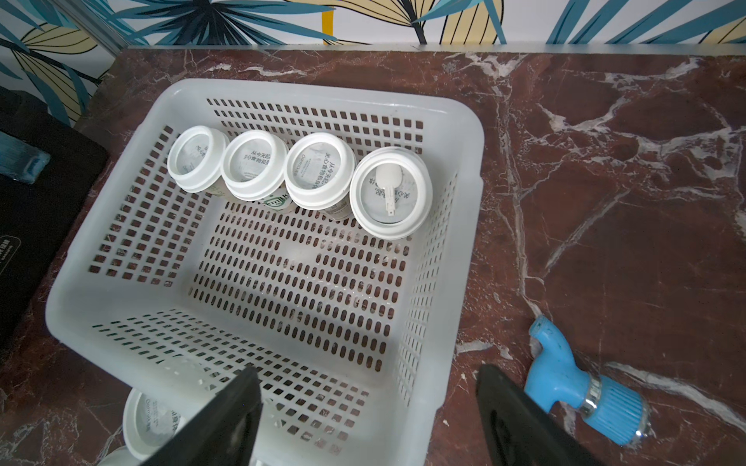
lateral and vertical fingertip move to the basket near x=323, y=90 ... 42 mm left, 87 mm up
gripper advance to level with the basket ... 208 mm
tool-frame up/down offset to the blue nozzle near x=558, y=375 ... 104 mm down
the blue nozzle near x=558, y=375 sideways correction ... 153 mm right
